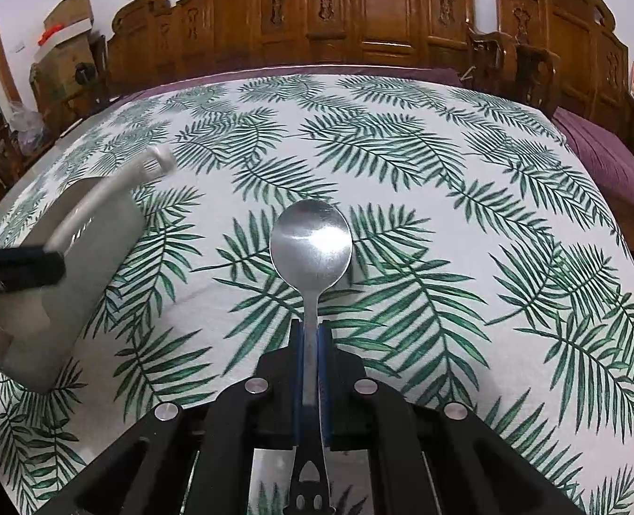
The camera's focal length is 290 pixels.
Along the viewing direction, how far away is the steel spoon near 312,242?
The depth of the steel spoon near 312,242 is 15cm.
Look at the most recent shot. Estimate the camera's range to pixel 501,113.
In camera coordinates, pixel 501,113 has a depth of 37cm.
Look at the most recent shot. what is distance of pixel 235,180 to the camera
The scene depth at pixel 235,180 is 28cm.
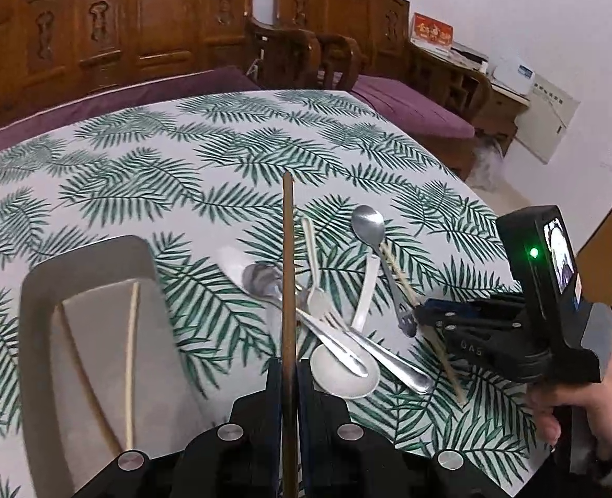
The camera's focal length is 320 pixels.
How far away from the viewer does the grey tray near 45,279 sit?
From the lens, the grey tray near 45,279 is about 21cm away.
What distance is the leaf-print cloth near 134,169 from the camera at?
The estimated depth of the leaf-print cloth near 134,169 from the camera is 39cm.
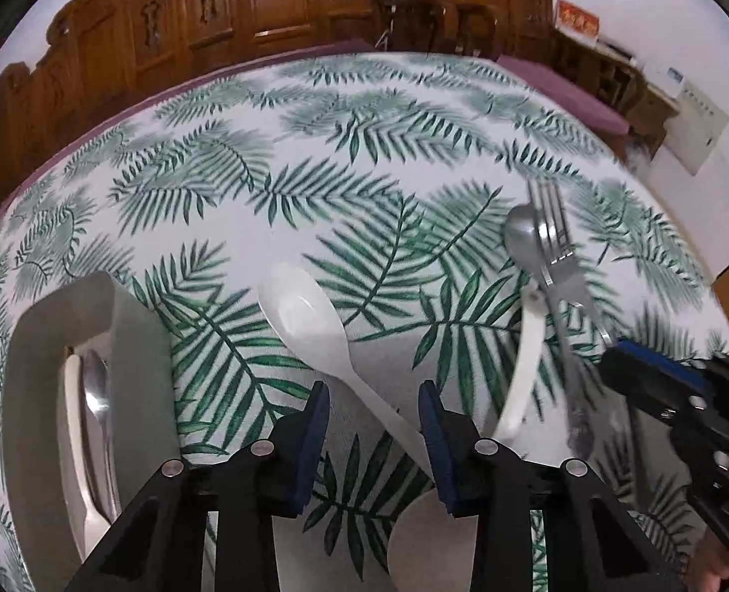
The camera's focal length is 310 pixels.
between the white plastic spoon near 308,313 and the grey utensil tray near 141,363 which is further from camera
From the camera's viewpoint, the farther of the white plastic spoon near 308,313 and the grey utensil tray near 141,363 is the white plastic spoon.
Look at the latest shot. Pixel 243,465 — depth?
The camera sees pixel 243,465 at a depth of 7cm.
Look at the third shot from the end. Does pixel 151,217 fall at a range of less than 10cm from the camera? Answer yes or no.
no
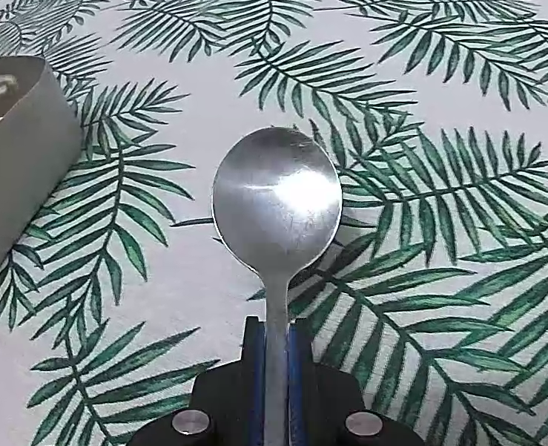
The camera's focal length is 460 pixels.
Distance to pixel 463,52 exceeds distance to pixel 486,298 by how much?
The front-to-back separation from pixel 486,298 back to pixel 463,52 is 10cm.
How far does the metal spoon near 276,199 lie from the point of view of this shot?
From the lens, the metal spoon near 276,199 is about 15cm away.
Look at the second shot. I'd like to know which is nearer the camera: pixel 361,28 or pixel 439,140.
Of pixel 439,140 and pixel 361,28, the one nearer the lens is pixel 439,140.
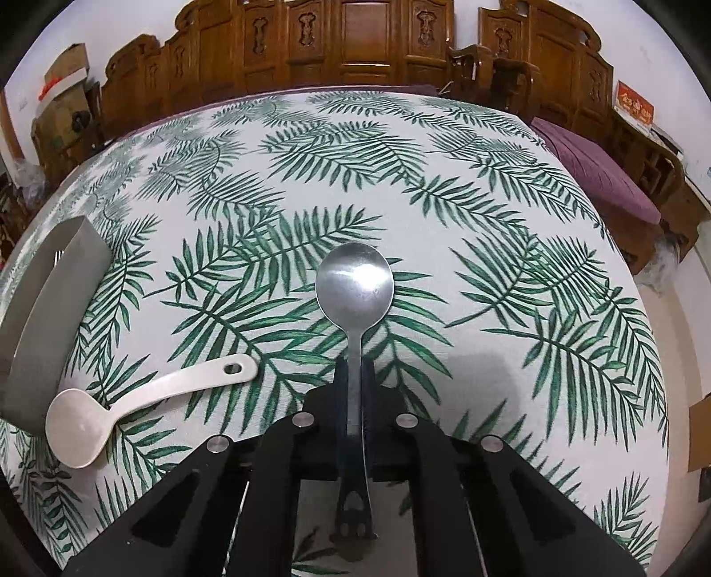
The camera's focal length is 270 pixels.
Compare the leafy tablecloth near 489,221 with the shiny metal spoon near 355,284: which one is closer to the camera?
Of the leafy tablecloth near 489,221 and the shiny metal spoon near 355,284, nearest the camera position is the shiny metal spoon.
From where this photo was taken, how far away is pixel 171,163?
Along the camera's viewing axis, pixel 171,163 is 30cm out.
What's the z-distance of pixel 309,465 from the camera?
The camera is separated from pixel 309,465 by 7cm.
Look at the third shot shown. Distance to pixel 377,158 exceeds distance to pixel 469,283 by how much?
Behind pixel 469,283, at a greater camera distance, sits pixel 377,158, by 6cm.
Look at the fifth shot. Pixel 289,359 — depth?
The depth of pixel 289,359 is 14cm.
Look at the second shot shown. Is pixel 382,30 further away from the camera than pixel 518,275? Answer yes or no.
yes
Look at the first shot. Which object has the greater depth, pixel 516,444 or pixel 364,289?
Seen from the camera, of pixel 516,444 and pixel 364,289 the further one is pixel 364,289.
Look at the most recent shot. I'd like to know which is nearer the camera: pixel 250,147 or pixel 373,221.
Pixel 250,147 and pixel 373,221 differ in depth, and the closer of them is pixel 373,221.
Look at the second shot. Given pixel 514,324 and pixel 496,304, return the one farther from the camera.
Comparing pixel 514,324 with pixel 496,304, the object at greater depth is pixel 496,304.
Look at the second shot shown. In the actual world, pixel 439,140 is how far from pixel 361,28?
Straight-line distance, pixel 439,140 to pixel 361,28: 71cm.
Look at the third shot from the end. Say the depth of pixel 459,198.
The depth of pixel 459,198 is 21cm.
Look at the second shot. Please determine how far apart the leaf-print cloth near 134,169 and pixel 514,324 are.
A straight line from the leaf-print cloth near 134,169 to pixel 514,324 would be 47cm long.
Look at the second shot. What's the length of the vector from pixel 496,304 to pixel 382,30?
Pixel 382,30 lies at a distance from pixel 496,304 of about 155cm.
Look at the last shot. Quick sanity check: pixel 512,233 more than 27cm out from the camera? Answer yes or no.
no
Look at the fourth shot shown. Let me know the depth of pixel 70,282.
The camera is separated from pixel 70,282 by 19cm.
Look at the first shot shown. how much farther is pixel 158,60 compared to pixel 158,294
Relative to the camera, pixel 158,60 is deeper than pixel 158,294 by 98cm.
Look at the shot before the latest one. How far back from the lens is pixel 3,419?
Along the camera's viewing axis, pixel 3,419 is 15cm out.
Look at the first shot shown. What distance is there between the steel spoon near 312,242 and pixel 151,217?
The real-world distance between the steel spoon near 312,242 and pixel 151,217 is approximately 20cm.
